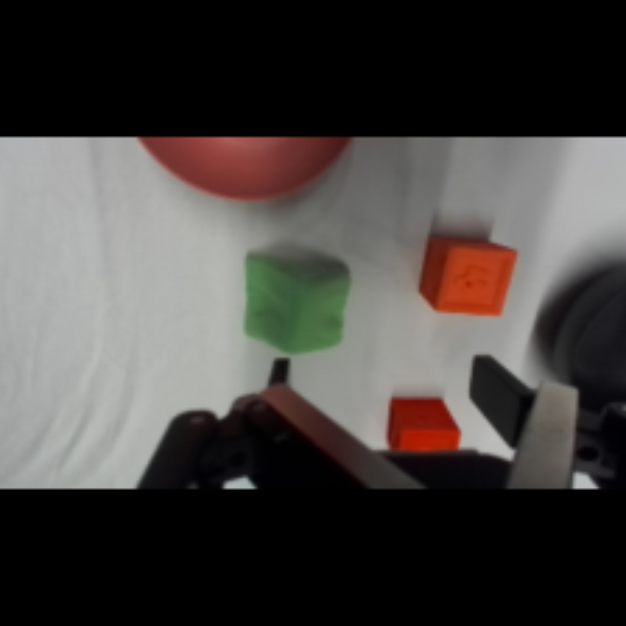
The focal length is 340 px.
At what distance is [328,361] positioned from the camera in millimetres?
355

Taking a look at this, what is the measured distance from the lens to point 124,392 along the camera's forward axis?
36.9 cm

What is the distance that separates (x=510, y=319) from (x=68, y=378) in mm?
465

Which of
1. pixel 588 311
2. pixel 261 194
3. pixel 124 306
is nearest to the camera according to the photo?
pixel 261 194

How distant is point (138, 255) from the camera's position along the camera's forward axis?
319mm

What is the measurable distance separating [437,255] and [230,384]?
0.24m

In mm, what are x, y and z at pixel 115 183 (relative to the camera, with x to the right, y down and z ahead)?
(-174, -119, 297)

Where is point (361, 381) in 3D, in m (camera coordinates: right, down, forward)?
(0.051, 0.069, 0.362)

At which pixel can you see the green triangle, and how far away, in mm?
(294, 297), 279 mm

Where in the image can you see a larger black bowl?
(588, 328)

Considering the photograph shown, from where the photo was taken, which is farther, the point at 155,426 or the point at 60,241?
the point at 155,426

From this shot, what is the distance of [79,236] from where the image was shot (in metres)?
0.31

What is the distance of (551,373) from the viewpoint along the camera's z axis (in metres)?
0.36

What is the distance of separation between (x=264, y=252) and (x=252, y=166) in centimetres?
7.6

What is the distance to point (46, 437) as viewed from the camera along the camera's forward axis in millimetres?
390

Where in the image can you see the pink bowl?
[244,166]

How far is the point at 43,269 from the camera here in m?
0.32

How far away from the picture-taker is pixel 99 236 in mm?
313

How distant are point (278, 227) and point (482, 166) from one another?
7.27 inches

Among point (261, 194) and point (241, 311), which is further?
point (241, 311)
